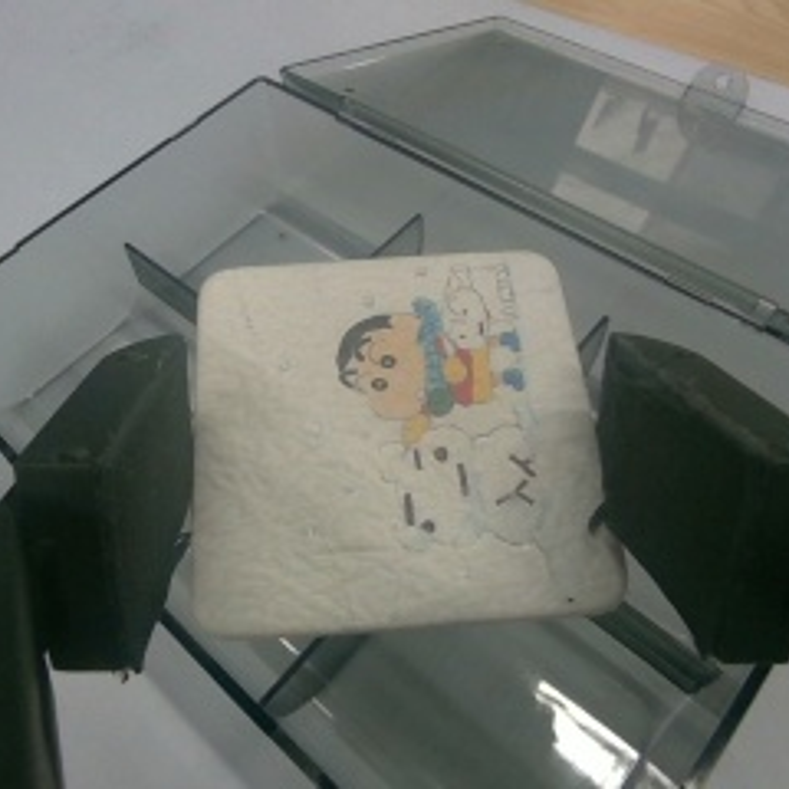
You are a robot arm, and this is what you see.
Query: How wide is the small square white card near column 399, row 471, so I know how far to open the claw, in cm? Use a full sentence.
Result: The small square white card near column 399, row 471 is approximately 5.2 cm in width.
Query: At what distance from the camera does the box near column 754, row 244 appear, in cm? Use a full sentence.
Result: The depth of the box near column 754, row 244 is 21.3 cm.
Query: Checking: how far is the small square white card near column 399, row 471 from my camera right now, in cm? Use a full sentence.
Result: The small square white card near column 399, row 471 appears at a camera distance of 9.0 cm.
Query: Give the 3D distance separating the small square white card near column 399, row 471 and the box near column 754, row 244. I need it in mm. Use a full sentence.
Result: The segment joining the small square white card near column 399, row 471 and the box near column 754, row 244 has a length of 178 mm.
